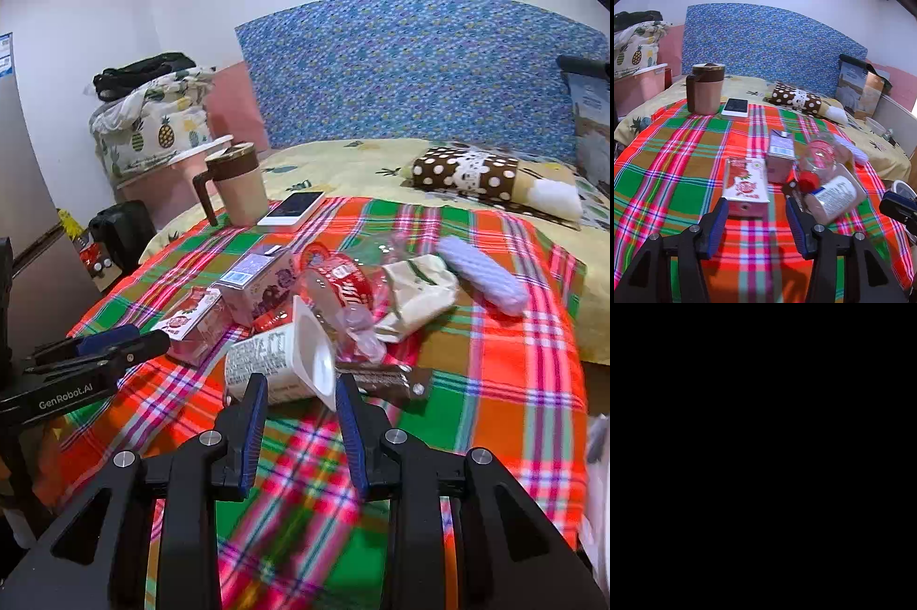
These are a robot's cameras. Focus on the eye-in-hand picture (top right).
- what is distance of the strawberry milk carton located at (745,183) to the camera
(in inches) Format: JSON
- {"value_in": 6.3}
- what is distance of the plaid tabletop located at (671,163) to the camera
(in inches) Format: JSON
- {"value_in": 7.7}
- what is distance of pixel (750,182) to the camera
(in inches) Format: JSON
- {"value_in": 6.4}
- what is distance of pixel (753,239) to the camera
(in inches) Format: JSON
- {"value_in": 5.5}
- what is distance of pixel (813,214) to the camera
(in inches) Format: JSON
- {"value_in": 6.2}
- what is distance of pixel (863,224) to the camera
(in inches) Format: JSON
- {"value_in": 7.0}
